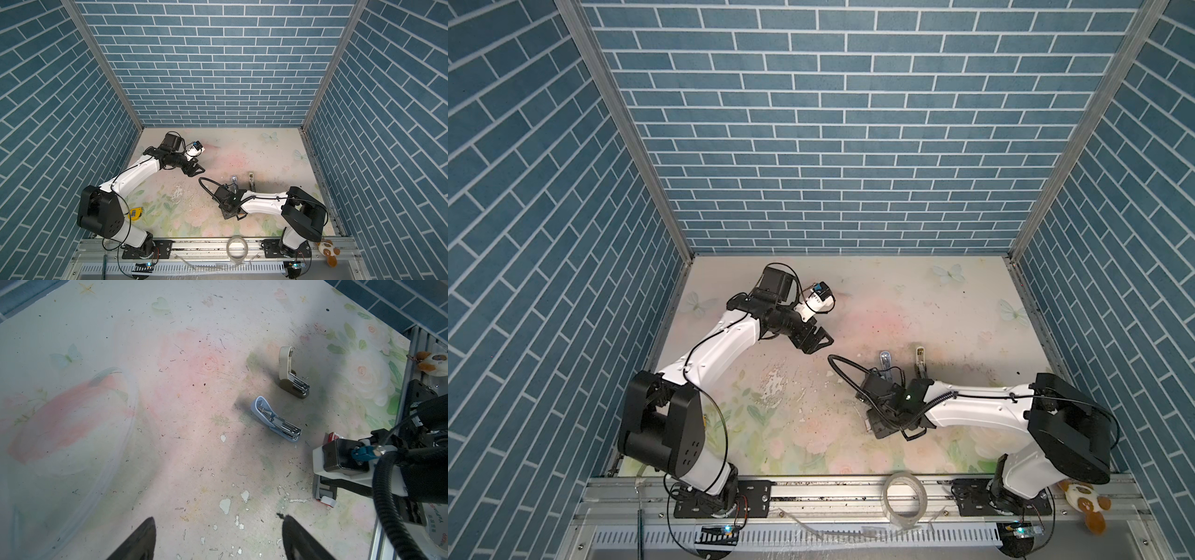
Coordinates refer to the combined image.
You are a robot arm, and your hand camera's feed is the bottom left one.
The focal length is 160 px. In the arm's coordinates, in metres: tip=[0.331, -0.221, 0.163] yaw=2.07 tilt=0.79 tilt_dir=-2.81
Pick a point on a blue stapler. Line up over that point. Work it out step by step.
Blue stapler: at (276, 419)
Where the gripper would land: (199, 502)
Error right in the image ≈ 0.129 m
Error up in the image ≈ 0.123 m
Image right, in the arm's axes = (cos(yaw), sin(yaw)) = (cos(2.07), sin(2.07)) = (-0.479, 0.878)
Image up, in the arm's axes = (-sin(yaw), cos(yaw)) = (-0.878, -0.479)
Move = error right × image right + error up × image up = 0.129 × (-0.479, 0.878) + 0.123 × (-0.878, -0.479) = (-0.170, 0.054) m
Goal = tip + move = (0.331, -0.221) + (-0.170, 0.054) = (0.161, -0.167) m
Length of the move = √((-0.170)² + 0.054²) = 0.178 m
Lined up already (within 0.02 m)? 0.178 ≥ 0.02, so no
